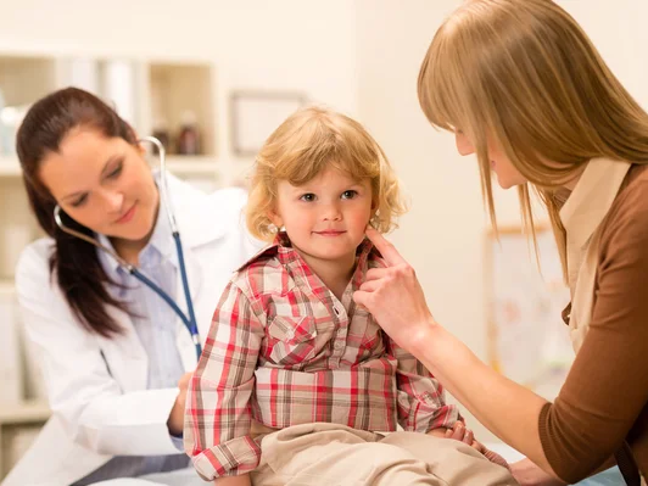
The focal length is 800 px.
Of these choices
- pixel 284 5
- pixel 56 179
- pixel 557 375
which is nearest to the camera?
pixel 56 179

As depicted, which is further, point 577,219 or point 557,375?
point 557,375

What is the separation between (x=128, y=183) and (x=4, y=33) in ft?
6.26

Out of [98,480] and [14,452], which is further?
[14,452]

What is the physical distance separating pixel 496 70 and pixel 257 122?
9.01 feet

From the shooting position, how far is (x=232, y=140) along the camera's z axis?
366cm

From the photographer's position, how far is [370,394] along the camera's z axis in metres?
1.26

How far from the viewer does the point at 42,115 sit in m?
1.76

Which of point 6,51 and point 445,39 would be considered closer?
point 445,39

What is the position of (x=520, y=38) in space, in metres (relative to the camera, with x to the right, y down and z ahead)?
(0.25, -0.26, 1.04)

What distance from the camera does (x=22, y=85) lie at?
3135mm

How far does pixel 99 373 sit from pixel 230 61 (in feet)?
7.44

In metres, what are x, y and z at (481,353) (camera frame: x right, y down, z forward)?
(0.64, 0.45, 3.24)

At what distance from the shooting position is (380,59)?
378 centimetres

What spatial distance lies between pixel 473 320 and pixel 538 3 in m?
2.32

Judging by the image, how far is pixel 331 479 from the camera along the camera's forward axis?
109 cm

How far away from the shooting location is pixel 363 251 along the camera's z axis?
4.44 feet

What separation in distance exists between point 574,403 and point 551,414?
0.04 meters

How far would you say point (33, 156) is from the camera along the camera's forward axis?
1771 mm

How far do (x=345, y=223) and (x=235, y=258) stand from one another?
2.11ft

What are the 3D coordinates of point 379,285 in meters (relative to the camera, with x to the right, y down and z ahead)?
(0.08, 0.06, 1.17)

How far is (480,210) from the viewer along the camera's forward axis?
3.25 meters

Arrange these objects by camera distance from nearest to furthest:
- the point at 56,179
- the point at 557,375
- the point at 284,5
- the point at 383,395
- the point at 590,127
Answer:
1. the point at 590,127
2. the point at 383,395
3. the point at 56,179
4. the point at 557,375
5. the point at 284,5
